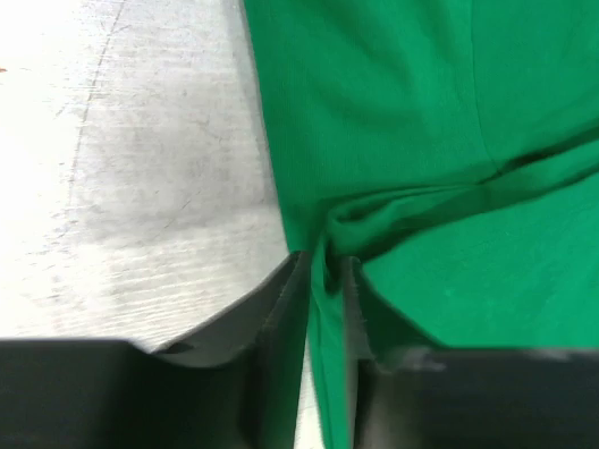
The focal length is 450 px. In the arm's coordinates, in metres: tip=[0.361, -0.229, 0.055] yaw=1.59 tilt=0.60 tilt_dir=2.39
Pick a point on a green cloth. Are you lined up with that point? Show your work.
Green cloth: at (471, 94)
Going straight down, the gripper lands at: (290, 221)
Error right in the image ≈ 0.081 m
Error up in the image ≈ 0.043 m
Image right, in the arm's axes = (cos(yaw), sin(yaw)) = (cos(1.59), sin(1.59)) = (-0.019, 1.000)
Image up, in the arm's axes = (-sin(yaw), cos(yaw)) = (-1.000, -0.019)
Move = error right * image right + error up * image up = 0.081 * (-0.019, 1.000) + 0.043 * (-1.000, -0.019) = (-0.045, 0.080) m
Goal = tip + move = (0.361, -0.229) + (-0.045, 0.080) = (0.316, -0.149) m
Distance to move = sqrt((-0.045)^2 + 0.080^2) = 0.092 m
Lined up (within 0.02 m)? 0.092 >= 0.02, so no
